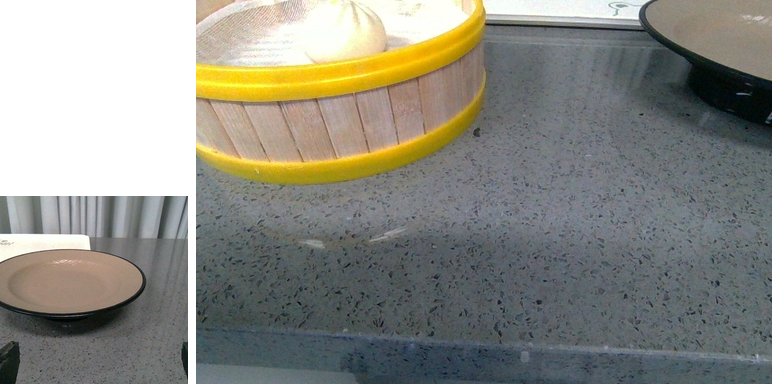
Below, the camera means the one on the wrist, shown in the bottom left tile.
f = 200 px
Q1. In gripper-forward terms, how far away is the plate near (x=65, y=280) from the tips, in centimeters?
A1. 23.0 cm.

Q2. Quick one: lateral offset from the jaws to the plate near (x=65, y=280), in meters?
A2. 0.033 m left.

